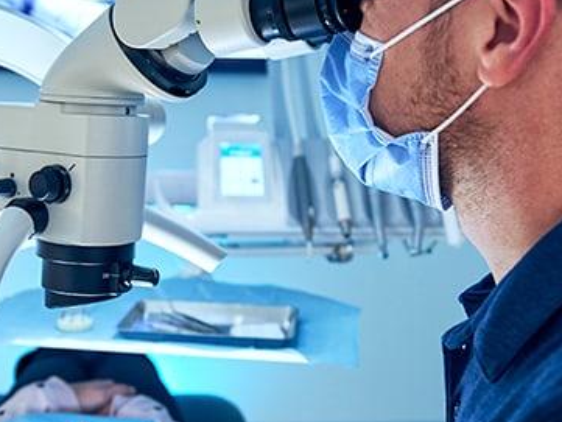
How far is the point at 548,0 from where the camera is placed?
869 millimetres

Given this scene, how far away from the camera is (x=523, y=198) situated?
36.3 inches

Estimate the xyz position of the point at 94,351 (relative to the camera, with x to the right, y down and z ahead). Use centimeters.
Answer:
(-39, 29, 220)

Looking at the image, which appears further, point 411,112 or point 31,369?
point 31,369

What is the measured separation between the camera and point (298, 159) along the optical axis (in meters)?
2.12

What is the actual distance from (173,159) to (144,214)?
2773mm

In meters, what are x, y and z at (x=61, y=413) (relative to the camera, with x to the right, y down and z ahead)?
(-0.42, 0.39, 2.01)

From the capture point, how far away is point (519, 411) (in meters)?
0.75

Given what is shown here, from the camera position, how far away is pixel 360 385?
3973mm

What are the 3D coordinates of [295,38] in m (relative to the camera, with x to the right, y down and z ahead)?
(0.01, -0.13, 0.82)

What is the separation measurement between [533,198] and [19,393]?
1.41 m

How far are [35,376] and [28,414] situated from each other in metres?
0.23

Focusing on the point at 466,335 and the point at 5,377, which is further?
the point at 5,377

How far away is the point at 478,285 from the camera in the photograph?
1110 millimetres

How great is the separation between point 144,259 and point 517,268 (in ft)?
8.45

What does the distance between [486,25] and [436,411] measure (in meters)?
3.31

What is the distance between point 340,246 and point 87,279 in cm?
123

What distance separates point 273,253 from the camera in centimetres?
207

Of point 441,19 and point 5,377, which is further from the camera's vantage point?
point 5,377

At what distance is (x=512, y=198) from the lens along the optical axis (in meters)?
0.93

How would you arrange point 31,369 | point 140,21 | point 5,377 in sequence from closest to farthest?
point 140,21 < point 31,369 < point 5,377

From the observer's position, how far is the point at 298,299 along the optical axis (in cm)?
242

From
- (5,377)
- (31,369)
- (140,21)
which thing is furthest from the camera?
(5,377)
